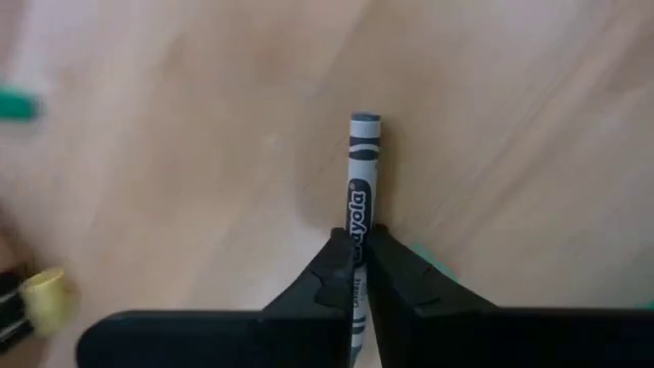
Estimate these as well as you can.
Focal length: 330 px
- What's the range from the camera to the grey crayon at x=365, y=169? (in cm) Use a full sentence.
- In camera coordinates, the grey crayon at x=365, y=169 has a depth of 9 cm.
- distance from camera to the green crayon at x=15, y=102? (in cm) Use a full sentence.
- In this image, the depth of the green crayon at x=15, y=102 is roughly 10 cm.
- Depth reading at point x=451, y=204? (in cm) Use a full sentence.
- The z-distance from the camera to point x=451, y=204 is 10 cm.
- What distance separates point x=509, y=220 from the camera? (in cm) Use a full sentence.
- Seen from the camera, point x=509, y=220 lies at a depth of 10 cm.
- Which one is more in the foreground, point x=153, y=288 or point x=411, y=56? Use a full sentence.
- In the depth comparison of point x=153, y=288 and point x=411, y=56, the closer one is point x=411, y=56.
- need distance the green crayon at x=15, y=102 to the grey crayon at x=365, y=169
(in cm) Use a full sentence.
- Measured in 3D, the distance from the green crayon at x=15, y=102 to the grey crayon at x=365, y=169 is 11 cm.
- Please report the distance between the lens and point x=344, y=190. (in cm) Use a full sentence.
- As far as I can tell, point x=344, y=190 is 10 cm from the camera.
